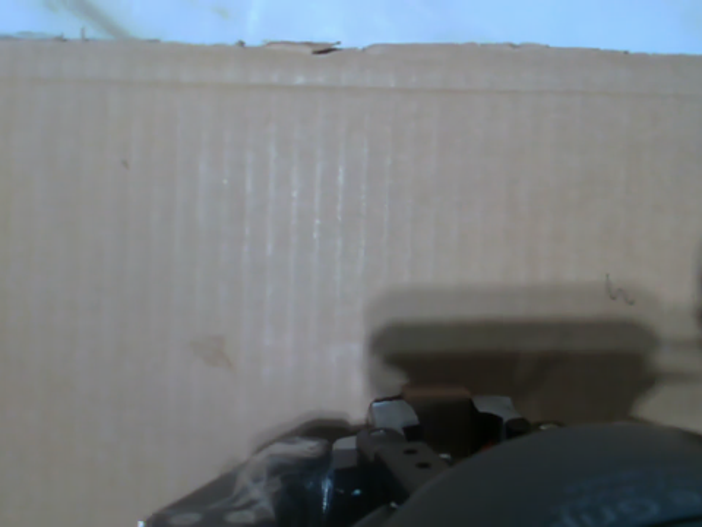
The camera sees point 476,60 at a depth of 22.8 cm.
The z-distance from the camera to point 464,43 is 22.8 cm.
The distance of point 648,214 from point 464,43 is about 8.5 cm.
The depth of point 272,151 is 22.6 cm.
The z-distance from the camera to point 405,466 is 12.0 cm.
